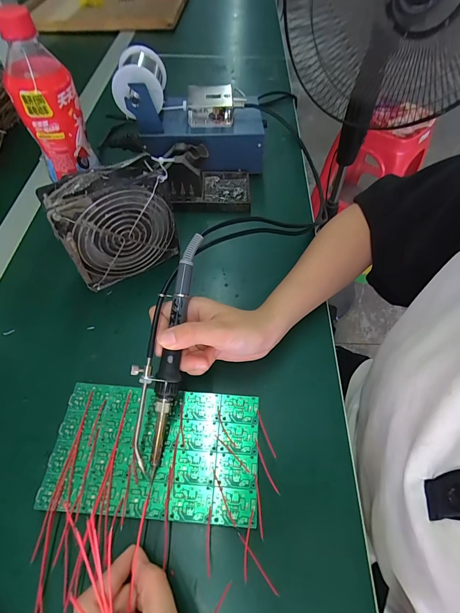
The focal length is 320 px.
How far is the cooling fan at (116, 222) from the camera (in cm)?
36.2
